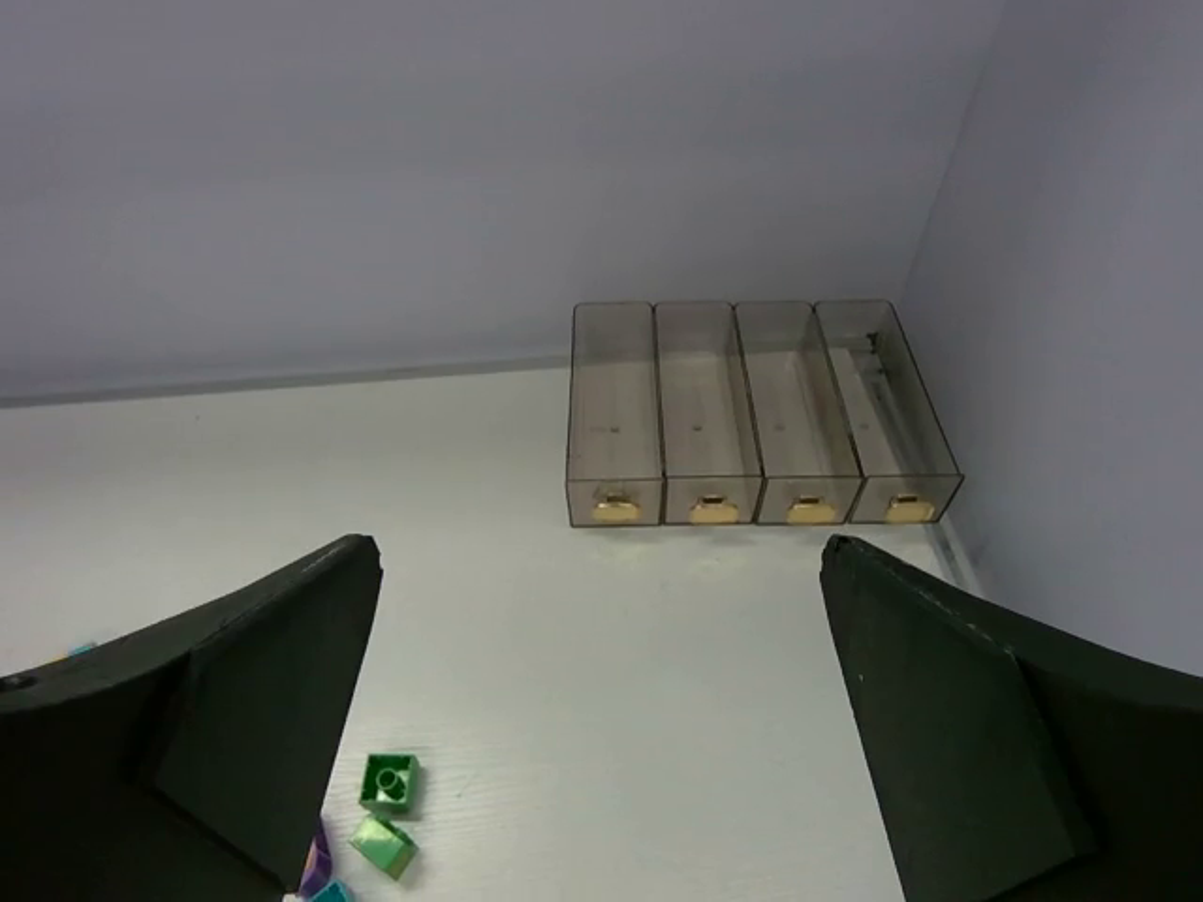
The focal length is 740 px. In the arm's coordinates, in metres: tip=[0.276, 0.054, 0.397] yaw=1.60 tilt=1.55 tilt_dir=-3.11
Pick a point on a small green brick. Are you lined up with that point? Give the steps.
Small green brick: at (378, 840)
Where the gripper would land if it went straight down: (611, 891)
Offset right in the picture ~ -0.145 m
Offset up in the picture ~ 0.024 m
Picture right, in the arm's axes = (cos(yaw), sin(yaw)) = (cos(1.60), sin(1.60)) = (-0.029, 1.000)
Picture up, in the arm's axes = (-sin(yaw), cos(yaw)) = (-1.000, -0.029)
Move = offset right * picture right + offset up * picture up = -0.145 * (-0.029, 1.000) + 0.024 * (-1.000, -0.029) = (-0.020, -0.146) m
Goal = tip + move = (0.276, 0.054) + (-0.020, -0.146) = (0.256, -0.092) m
Distance to move = sqrt((-0.020)**2 + (-0.146)**2) = 0.147 m
Lined up (within 0.02 m)? 0.147 >= 0.02, so no
